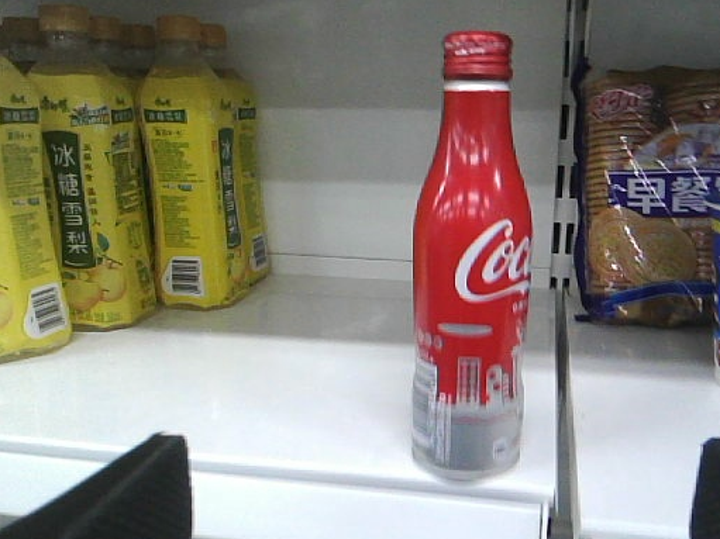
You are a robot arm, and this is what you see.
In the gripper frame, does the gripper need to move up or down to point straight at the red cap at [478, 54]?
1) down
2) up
2

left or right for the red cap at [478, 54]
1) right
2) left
1

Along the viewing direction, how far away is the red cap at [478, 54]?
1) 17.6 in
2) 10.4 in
2

